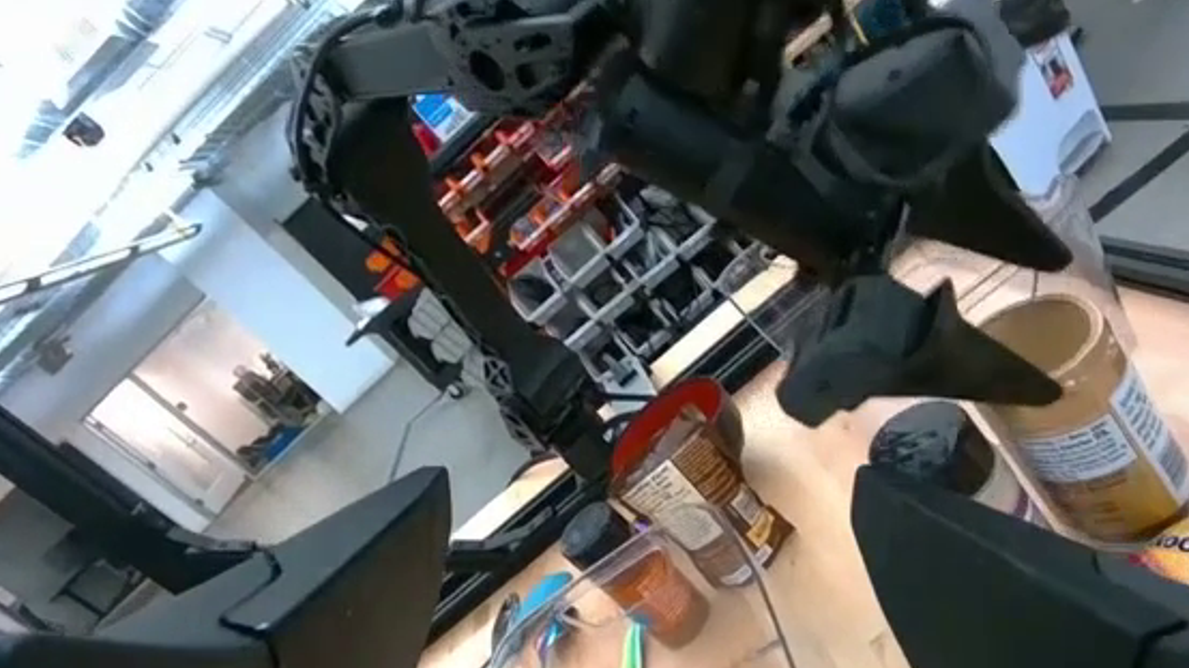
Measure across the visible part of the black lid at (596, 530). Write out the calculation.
Real size ≈ 4.3 cm
Edges: (564, 557), (616, 515)
Apparent size = √((616 − 564)² + (557 − 515)²) = 67 px
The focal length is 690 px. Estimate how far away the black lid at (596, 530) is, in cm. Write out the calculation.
Distance = focal length × real size ÷ apparent size = 690 × 4.3 ÷ 67 = 44.3 cm
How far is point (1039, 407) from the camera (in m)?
0.261
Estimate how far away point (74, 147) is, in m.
3.913
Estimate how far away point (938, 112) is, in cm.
23.0
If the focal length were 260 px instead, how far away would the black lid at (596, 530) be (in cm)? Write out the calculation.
Distance = focal length × real size ÷ apparent size = 260 × 4.3 ÷ 67 = 16.7 cm
